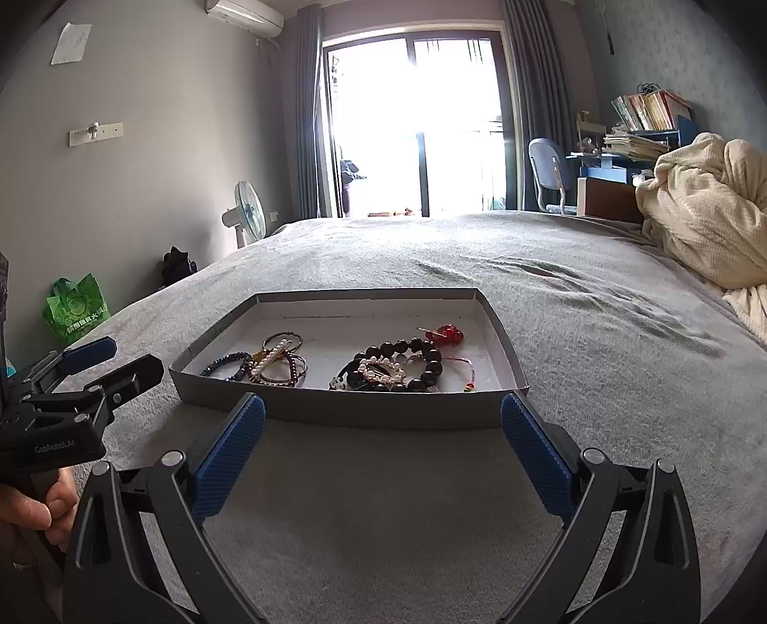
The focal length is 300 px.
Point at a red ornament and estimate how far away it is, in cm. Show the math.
Pixel: (448, 334)
Endpoints: (425, 335), (463, 335)
Size in the image = 463 - 425 = 38 px
Real size: about 4.0 cm
Distance from the camera = focal length * real size / size in the image = 300 * 4.0 / 38 = 31.6 cm
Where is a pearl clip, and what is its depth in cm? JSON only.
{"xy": [270, 357], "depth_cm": 28.2}
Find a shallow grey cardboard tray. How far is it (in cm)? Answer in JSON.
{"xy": [335, 412], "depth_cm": 19.7}
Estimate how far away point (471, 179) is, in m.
2.429
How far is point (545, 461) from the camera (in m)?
0.071
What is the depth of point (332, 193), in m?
2.575
